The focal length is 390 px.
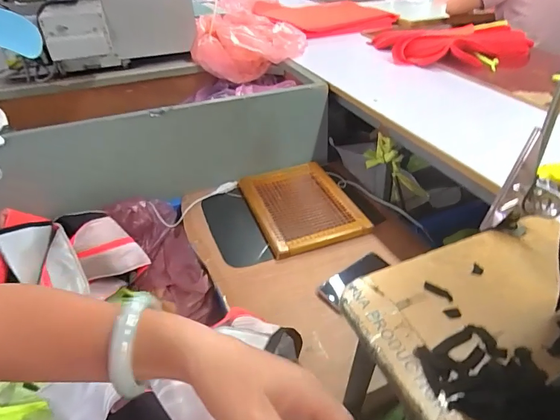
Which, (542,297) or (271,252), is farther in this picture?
(271,252)

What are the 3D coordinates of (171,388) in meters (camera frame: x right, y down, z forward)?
(-0.115, 0.191, 0.420)

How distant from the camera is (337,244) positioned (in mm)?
868

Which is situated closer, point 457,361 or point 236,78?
point 457,361

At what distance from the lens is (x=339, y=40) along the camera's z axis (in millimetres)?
1501

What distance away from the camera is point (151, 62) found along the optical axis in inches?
50.19

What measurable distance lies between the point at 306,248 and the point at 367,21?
113.4 centimetres

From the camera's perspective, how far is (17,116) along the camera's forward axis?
1.189 metres

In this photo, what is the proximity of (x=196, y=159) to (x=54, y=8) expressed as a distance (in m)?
0.515

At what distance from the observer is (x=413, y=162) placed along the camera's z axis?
3.924 ft

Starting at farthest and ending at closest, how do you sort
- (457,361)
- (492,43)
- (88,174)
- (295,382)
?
1. (492,43)
2. (88,174)
3. (457,361)
4. (295,382)

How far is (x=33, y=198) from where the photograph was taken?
90.0 cm

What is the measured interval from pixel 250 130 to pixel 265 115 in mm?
58

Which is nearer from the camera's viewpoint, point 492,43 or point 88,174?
point 88,174

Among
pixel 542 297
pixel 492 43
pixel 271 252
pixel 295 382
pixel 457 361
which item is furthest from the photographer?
pixel 492 43

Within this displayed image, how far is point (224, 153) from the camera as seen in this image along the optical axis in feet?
3.469

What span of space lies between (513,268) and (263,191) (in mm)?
651

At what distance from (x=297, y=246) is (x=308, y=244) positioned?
0.088 feet

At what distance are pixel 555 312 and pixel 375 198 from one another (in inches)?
24.35

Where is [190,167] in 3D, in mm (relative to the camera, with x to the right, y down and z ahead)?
(-239, -115, 1052)

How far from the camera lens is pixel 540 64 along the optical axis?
1.131m

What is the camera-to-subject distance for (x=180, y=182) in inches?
41.83

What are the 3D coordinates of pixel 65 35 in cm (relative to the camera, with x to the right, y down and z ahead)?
(-50.9, -41.7, 95.1)
